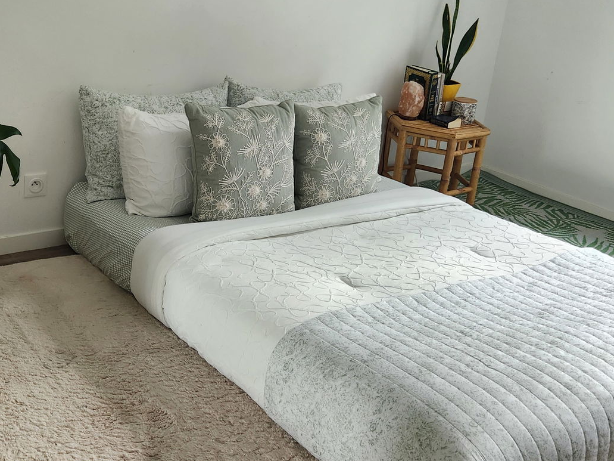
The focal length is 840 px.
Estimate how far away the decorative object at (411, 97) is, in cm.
384.0
